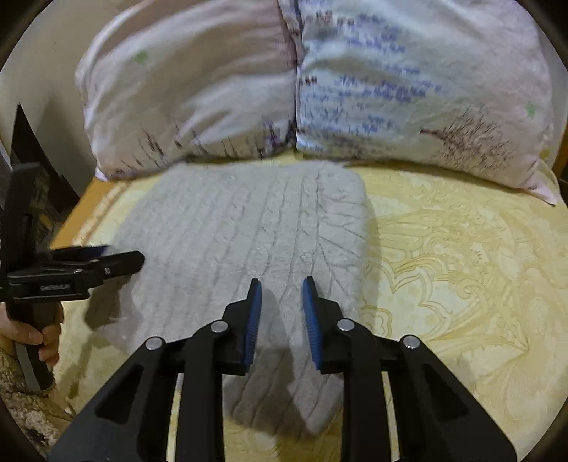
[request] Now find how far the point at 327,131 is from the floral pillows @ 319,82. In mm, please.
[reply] 61
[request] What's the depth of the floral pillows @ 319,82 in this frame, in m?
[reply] 0.206
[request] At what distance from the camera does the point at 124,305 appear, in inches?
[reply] 5.1
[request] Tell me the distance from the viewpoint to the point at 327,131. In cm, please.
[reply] 23.5
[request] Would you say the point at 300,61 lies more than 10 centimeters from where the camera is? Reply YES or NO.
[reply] YES
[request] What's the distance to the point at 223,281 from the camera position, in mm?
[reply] 134
